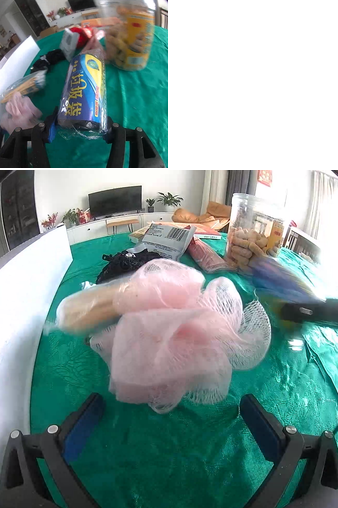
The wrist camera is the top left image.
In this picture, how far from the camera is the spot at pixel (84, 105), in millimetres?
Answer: I'd say 72 mm.
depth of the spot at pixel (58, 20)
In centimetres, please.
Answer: Around 207.6 cm.
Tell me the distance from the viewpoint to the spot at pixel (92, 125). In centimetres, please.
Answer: Roughly 6.3 cm.
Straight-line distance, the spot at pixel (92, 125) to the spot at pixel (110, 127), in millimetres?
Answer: Straight line: 21 mm.
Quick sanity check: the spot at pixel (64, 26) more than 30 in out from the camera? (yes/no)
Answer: Yes.
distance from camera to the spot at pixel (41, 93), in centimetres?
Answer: I'd estimate 14.8 cm.
